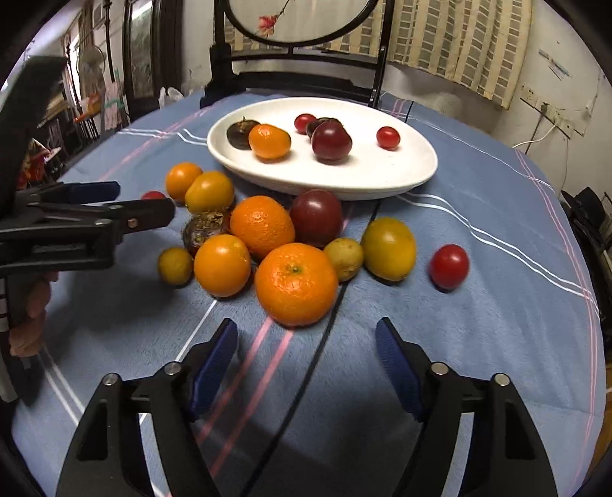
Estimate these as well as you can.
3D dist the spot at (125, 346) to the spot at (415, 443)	18.5 cm
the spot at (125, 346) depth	11.2 cm
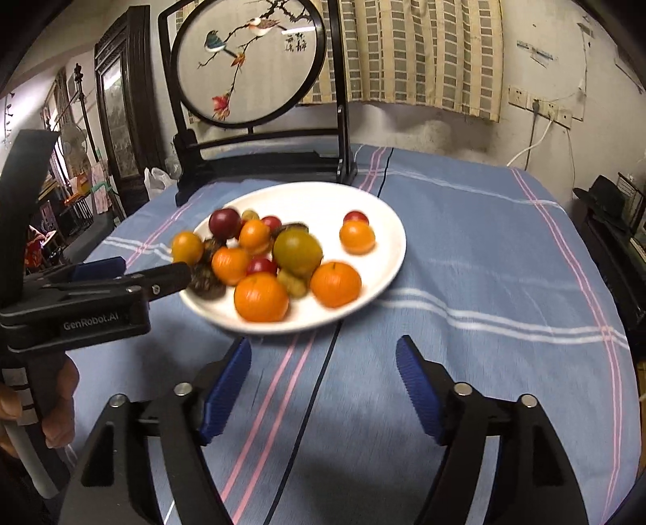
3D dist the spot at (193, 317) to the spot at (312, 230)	17.8 cm
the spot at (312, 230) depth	31.4 cm
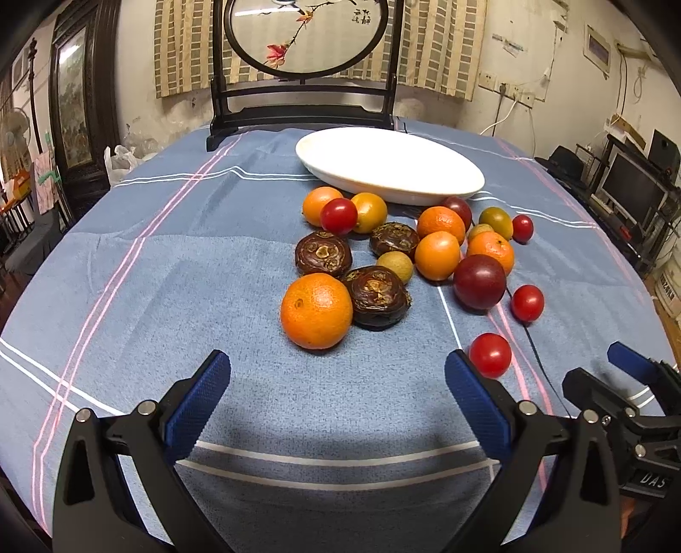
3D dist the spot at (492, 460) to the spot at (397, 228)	18.6 cm
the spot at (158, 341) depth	14.4 cm
